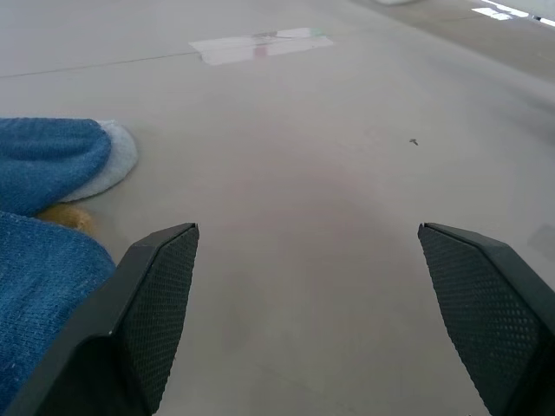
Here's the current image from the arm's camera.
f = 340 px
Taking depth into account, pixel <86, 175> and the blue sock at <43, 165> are 2.4 centimeters apart.
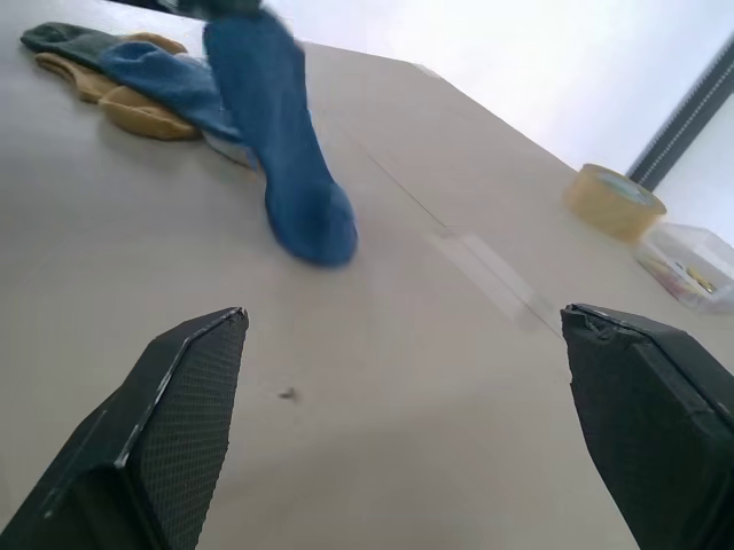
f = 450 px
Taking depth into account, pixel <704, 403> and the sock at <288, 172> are 26.7 centimeters apart.
